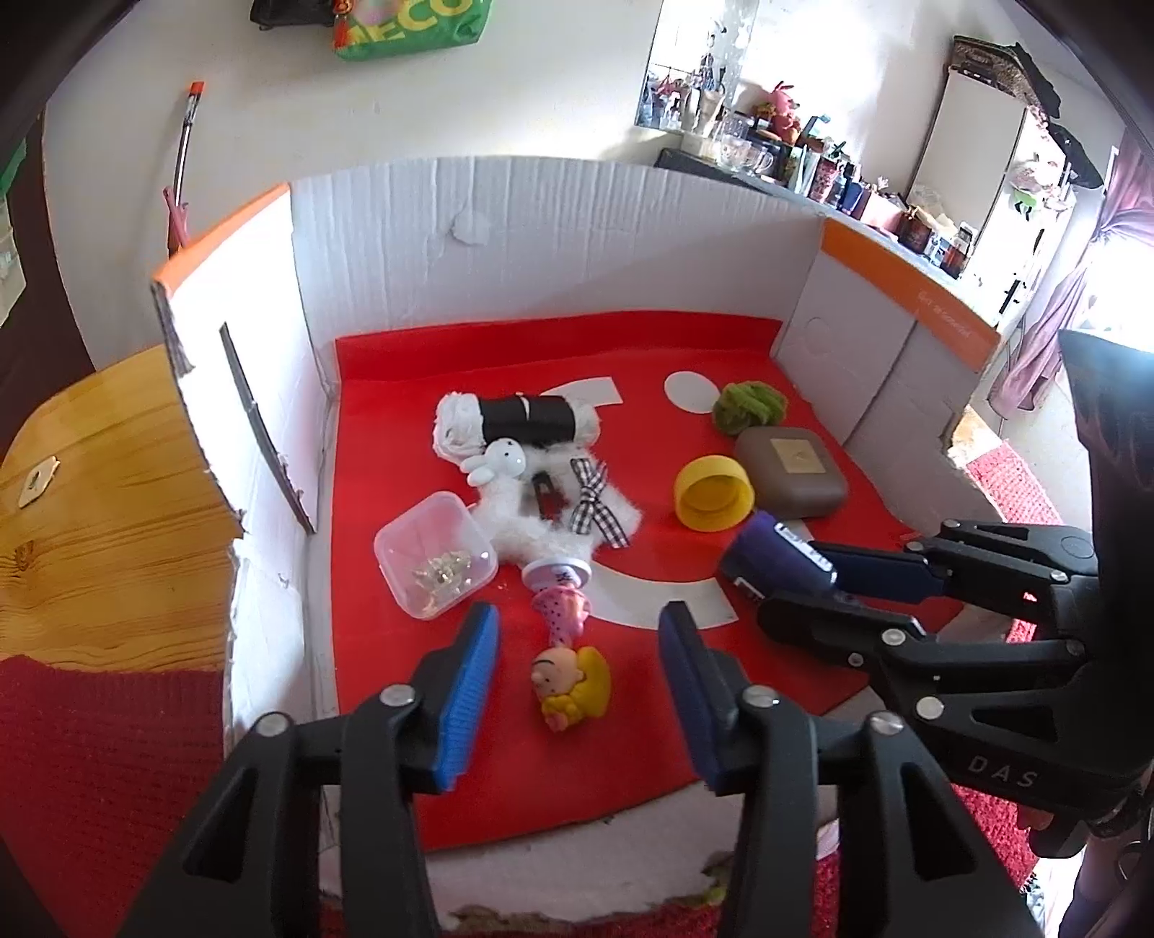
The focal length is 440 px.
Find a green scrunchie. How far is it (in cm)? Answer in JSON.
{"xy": [747, 405], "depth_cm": 19.3}
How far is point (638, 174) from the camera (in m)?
0.164
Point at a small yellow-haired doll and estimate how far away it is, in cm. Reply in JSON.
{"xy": [570, 682], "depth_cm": 10.5}
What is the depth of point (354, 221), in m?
0.138
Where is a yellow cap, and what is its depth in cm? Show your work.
Location: (711, 490)
Edge pixels: (674, 496), (752, 489)
Size in pixels = sqrt((752 - 674)**2 + (496 - 489)**2) = 78 px
Actual size ~ 2.9 cm
Depth = focal length * actual size / size in pixels = 440 * 2.9 / 78 = 16.4 cm
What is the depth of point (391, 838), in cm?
4.4
